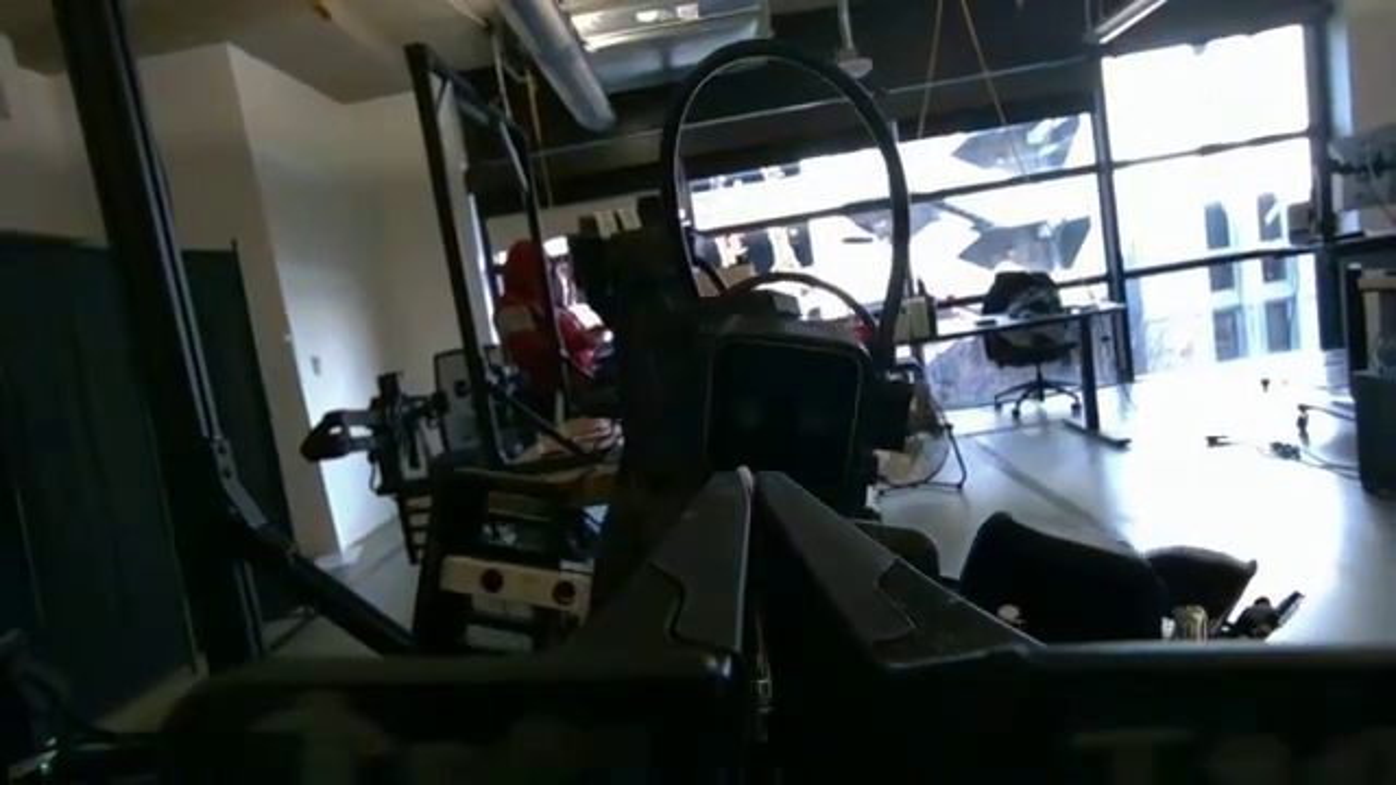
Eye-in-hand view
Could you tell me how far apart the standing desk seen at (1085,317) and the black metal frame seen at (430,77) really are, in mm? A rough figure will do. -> About 3833 mm.
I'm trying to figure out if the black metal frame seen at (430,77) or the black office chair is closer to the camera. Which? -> The black metal frame.
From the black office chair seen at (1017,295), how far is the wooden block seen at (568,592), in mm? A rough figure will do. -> About 4609 mm.
